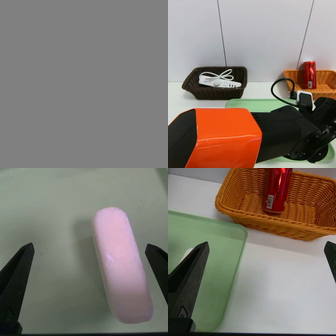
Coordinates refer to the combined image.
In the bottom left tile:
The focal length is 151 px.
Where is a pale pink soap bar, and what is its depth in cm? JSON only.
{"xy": [120, 261], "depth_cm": 10.6}
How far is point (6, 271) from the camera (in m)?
0.09
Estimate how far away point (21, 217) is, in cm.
18.1
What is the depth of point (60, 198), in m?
0.18
